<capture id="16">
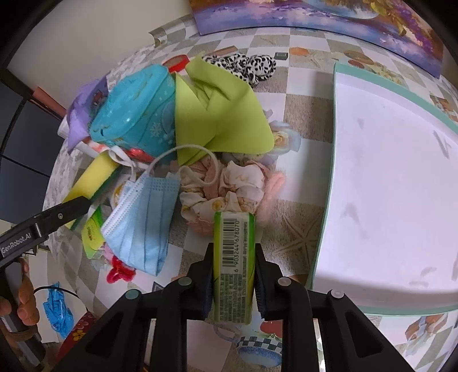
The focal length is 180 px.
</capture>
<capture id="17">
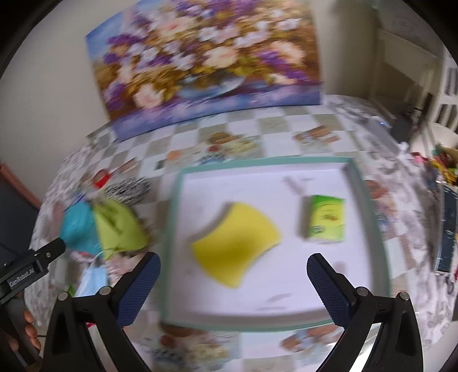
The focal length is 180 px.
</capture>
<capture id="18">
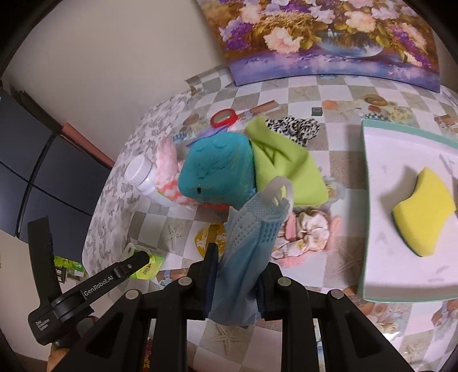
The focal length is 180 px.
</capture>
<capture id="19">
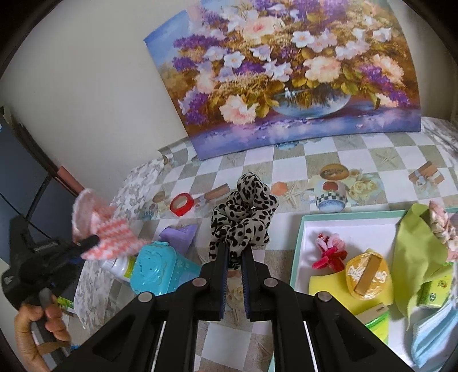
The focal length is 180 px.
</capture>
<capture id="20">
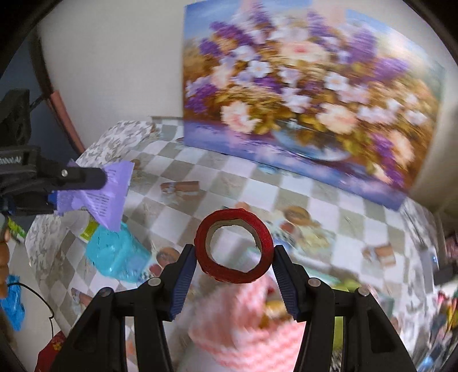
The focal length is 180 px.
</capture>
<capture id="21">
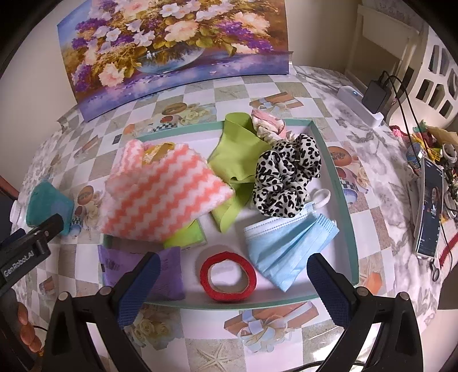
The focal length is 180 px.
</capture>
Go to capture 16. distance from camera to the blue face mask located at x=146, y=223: 13 centimetres
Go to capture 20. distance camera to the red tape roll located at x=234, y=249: 29 centimetres
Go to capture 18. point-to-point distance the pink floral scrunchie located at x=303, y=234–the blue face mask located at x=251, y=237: 12 centimetres
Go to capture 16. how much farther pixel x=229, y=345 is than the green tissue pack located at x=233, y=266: 3 centimetres
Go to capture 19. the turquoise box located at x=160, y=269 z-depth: 20 centimetres
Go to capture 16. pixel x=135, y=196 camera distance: 15 centimetres
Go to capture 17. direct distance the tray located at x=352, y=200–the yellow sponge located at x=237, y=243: 19 centimetres
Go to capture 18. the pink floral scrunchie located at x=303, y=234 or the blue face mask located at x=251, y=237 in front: the blue face mask
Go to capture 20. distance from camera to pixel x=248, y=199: 34 centimetres
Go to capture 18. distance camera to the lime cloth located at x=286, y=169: 22 centimetres
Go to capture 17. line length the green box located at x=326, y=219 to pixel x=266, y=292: 12 centimetres
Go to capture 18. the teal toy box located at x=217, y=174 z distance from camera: 18 centimetres
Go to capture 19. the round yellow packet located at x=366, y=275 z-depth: 12 centimetres
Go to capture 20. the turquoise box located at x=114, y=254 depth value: 20 centimetres
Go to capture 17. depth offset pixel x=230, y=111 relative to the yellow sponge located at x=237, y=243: 20 centimetres
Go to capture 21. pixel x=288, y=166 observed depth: 17 centimetres
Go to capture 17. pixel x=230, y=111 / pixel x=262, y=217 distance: 31 centimetres
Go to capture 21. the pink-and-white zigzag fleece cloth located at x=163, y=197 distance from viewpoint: 17 centimetres
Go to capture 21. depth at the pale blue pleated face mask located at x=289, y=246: 16 centimetres
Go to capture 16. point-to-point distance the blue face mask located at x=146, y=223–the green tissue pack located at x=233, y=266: 9 centimetres
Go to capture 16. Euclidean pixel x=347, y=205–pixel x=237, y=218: 10 centimetres
